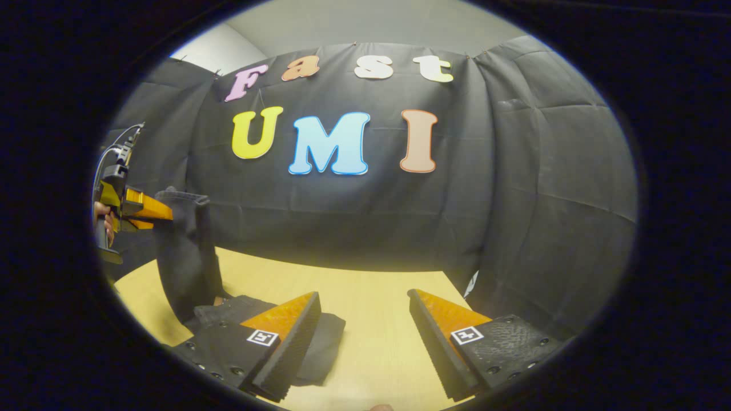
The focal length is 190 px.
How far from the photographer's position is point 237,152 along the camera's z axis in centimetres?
64.4

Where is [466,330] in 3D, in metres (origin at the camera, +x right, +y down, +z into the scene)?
(0.056, 0.076, 0.069)

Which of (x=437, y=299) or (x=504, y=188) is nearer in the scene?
(x=437, y=299)

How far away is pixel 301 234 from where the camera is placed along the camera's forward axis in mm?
667

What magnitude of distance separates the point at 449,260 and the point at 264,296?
69.7 centimetres

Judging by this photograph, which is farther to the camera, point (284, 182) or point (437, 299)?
point (284, 182)

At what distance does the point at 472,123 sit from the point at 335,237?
792 millimetres

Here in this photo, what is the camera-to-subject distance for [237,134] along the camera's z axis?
634 mm

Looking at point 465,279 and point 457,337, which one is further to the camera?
point 465,279

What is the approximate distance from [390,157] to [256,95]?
0.784 metres

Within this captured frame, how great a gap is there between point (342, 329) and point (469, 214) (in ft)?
2.147

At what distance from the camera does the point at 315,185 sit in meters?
0.647

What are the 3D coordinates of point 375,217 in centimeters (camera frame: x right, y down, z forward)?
(3.2, 2.9, 66.4)

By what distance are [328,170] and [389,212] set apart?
28.2 centimetres

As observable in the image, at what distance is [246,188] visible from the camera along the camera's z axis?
2.163 ft

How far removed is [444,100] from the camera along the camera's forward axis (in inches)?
24.70

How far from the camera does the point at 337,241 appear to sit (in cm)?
66.6

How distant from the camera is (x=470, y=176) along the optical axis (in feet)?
2.121

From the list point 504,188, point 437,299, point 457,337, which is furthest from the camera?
point 504,188

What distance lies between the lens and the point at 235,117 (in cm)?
62.5

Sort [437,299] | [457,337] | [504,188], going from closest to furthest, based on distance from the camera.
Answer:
[457,337], [437,299], [504,188]

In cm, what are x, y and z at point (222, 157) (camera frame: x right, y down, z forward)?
(-69.3, -28.9, 64.2)

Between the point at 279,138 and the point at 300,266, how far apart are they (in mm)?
568
